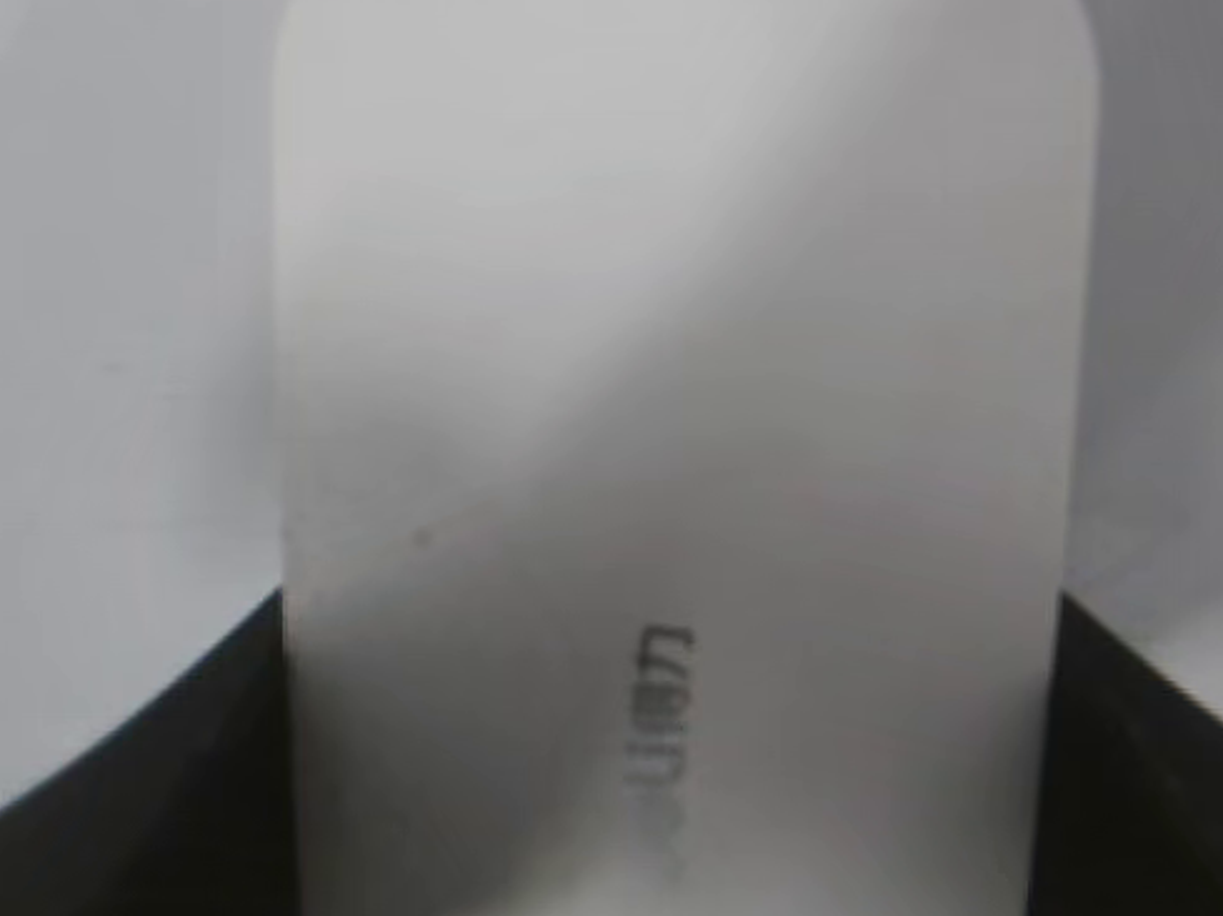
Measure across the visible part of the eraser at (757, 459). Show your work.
Physical span ~ 6.0 cm
Edges: (281, 459), (1069, 459)
Span in pixels = 1069 - 281 = 788 px
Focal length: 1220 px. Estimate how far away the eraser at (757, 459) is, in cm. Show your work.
Distance from the camera = focal length * physical span / span in pixels = 1220 * 6.0 / 788 = 9.3 cm
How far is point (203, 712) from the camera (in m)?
0.090
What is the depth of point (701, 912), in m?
0.098
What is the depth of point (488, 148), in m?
0.089
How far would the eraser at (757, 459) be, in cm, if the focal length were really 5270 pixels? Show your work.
Distance from the camera = focal length * physical span / span in pixels = 5270 * 6.0 / 788 = 40.1 cm
